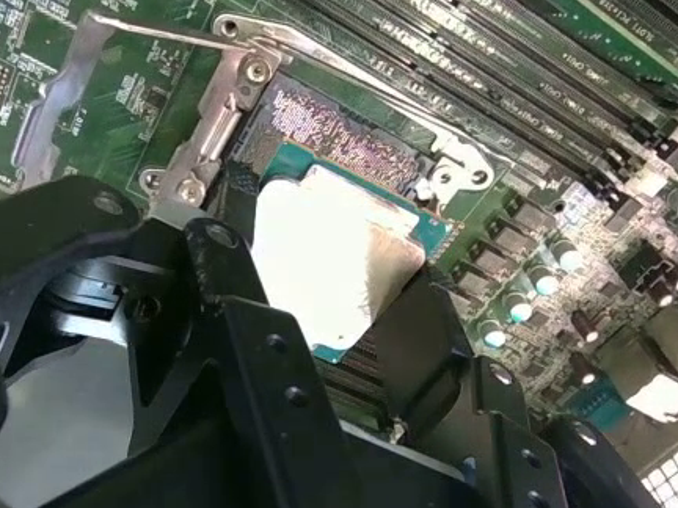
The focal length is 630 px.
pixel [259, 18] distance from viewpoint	18.2 centimetres
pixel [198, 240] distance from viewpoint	10.6 centimetres
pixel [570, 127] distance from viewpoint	20.5 centimetres
